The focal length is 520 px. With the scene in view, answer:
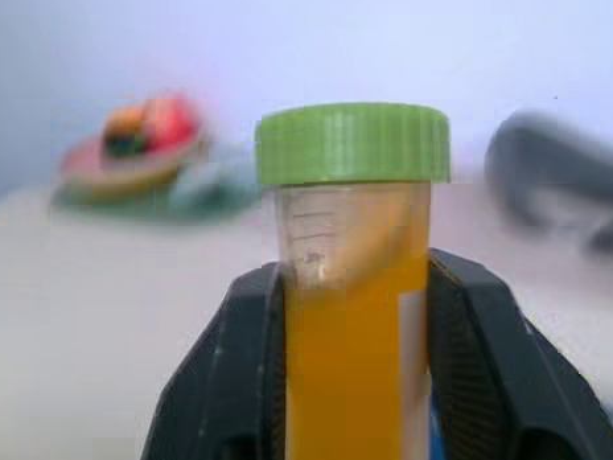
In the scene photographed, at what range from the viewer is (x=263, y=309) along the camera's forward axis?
0.250 feet

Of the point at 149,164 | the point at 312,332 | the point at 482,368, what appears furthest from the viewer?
the point at 149,164

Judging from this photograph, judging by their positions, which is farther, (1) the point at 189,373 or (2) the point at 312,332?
(2) the point at 312,332

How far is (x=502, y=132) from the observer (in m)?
0.493

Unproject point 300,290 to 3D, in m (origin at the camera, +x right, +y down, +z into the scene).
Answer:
(-0.001, 0.010, 0.087)

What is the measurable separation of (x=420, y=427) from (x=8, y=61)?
969 mm

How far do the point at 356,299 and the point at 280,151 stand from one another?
0.087 feet

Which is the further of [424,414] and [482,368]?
[424,414]

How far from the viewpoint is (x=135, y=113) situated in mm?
752

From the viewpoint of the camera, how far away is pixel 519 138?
49.6 cm

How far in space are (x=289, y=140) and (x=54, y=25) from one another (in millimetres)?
857

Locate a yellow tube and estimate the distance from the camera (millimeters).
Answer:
(354,328), 84 millimeters

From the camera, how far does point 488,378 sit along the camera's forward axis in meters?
0.063

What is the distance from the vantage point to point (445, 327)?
82 millimetres

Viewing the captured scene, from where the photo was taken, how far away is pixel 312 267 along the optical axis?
0.085 metres

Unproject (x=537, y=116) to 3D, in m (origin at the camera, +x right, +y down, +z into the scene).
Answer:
(0.225, -0.110, 0.515)

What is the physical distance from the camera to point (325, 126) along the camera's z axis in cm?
7.9

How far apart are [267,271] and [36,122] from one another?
940 mm
